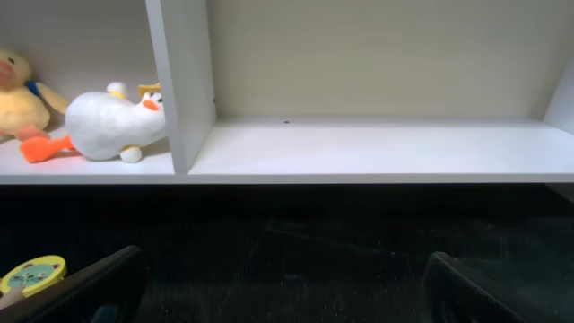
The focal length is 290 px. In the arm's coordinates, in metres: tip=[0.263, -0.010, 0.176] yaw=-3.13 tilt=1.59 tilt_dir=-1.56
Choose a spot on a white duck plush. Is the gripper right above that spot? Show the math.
White duck plush: at (114, 126)
Spot straight below the gripper: below the image
Gap right in the image ≈ -0.189 m
Gap up in the image ≈ 0.219 m
Image right, in the arm's axes = (cos(yaw), sin(yaw)) = (cos(-3.13), sin(-3.13)) = (-1.000, -0.012)
Image up, in the arm's axes = (-sin(yaw), cos(yaw)) = (0.012, -1.000)
Move = gap right * image right + gap up * image up = -0.189 * (-1.000, -0.012) + 0.219 * (0.012, -1.000) = (0.192, -0.217) m
Target = tip + move = (0.263, -0.010) + (0.192, -0.217) = (0.455, -0.227) m
Distance to move = sqrt(0.192^2 + (-0.217)^2) = 0.290 m
Lined up (within 0.02 m)? 0.290 >= 0.02, so no
